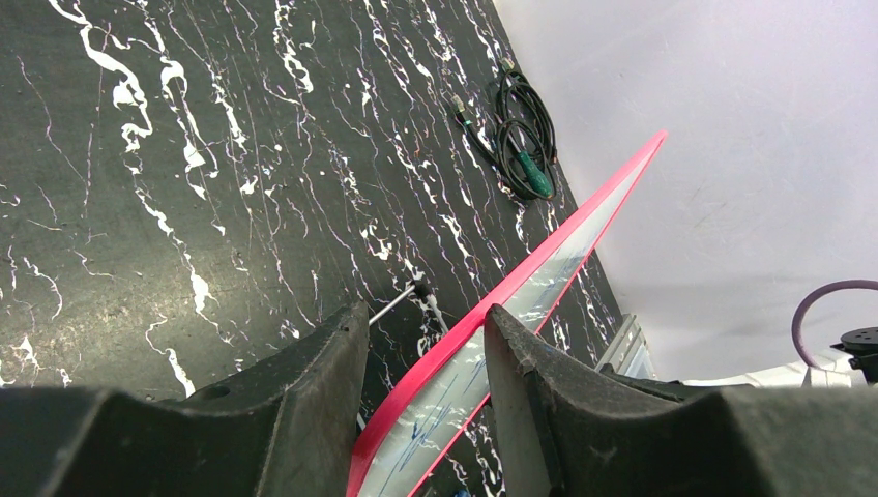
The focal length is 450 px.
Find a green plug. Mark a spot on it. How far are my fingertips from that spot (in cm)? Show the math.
Where the fingertips would meet: pixel (423, 306), depth ≈ 14.9 cm
Green plug: pixel (537, 180), depth ≈ 72.7 cm
Forward = object depth - fingertip depth = 72.7 - 14.9 = 57.8 cm
Right of the fingertips ≈ 17.6 cm
Down from the fingertips ≈ -13.5 cm
Straight-line distance = √(forward² + right² + down²) = √(57.8² + 17.6² + (-13.5)²) = 61.9 cm
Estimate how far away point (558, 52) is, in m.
0.853
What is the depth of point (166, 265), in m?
0.320
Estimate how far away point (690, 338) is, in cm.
85.6
